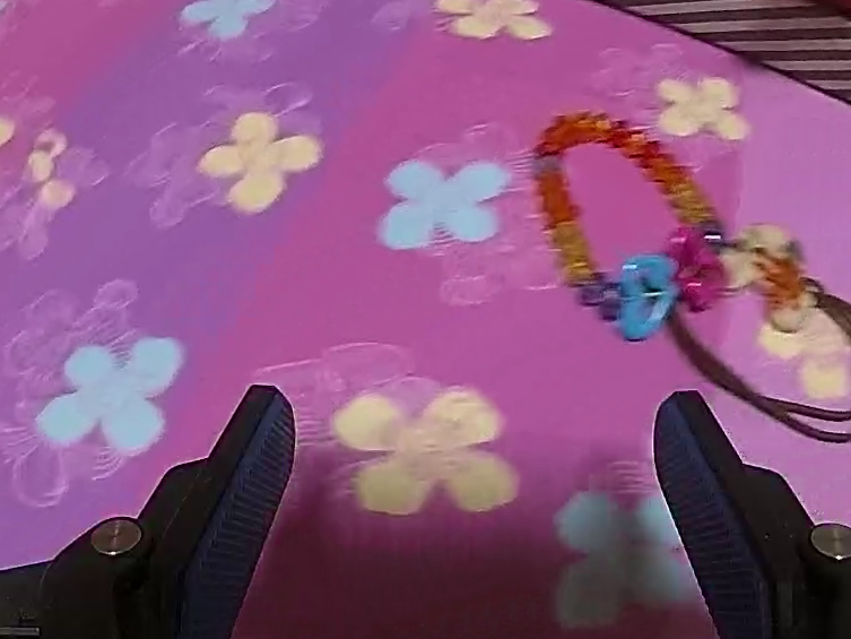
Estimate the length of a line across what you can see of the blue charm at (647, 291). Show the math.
True span ~ 2.3 cm
Endpoints: (645, 338), (650, 254)
Span in pixels = sqrt((650 - 645)**2 + (338 - 254)**2) = 84 px
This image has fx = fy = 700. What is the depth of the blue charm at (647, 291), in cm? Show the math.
Distance = focal length * true span / span in pixels = 700 * 2.3 / 84 = 19.2 cm
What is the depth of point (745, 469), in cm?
9.0
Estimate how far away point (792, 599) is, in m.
0.066
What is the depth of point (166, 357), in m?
0.173
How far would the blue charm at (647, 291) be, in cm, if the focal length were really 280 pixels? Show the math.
Distance = focal length * true span / span in pixels = 280 * 2.3 / 84 = 7.7 cm
